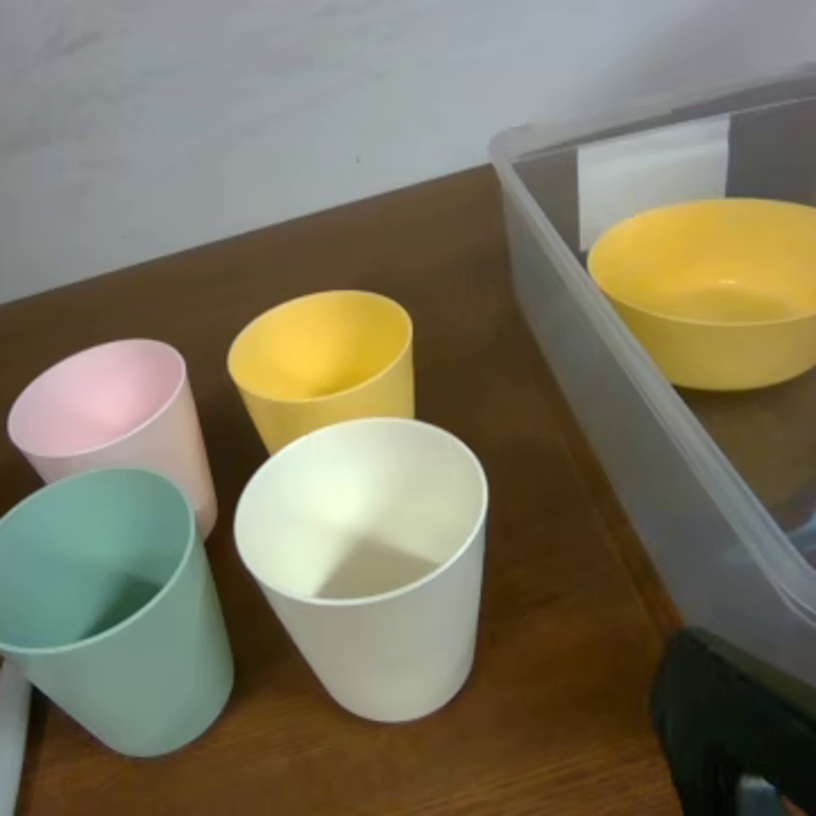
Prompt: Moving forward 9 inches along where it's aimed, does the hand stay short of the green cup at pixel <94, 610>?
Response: no

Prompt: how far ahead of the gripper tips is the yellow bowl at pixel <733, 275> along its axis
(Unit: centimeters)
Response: approx. 31 centimeters

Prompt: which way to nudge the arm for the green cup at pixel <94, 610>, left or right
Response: left

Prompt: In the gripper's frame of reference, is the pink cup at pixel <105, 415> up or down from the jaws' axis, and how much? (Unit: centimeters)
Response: 8 centimeters down

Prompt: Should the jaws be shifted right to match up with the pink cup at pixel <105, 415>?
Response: no

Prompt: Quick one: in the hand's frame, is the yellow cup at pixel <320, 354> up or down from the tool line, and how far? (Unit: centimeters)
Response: 5 centimeters down

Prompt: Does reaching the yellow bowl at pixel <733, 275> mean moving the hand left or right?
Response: right

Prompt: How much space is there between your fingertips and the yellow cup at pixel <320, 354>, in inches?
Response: approx. 10 inches

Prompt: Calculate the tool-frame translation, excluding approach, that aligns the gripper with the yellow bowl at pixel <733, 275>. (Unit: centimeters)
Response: 22 centimeters right and 4 centimeters down

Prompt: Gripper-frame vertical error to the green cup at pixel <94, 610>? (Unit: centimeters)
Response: 13 centimeters down

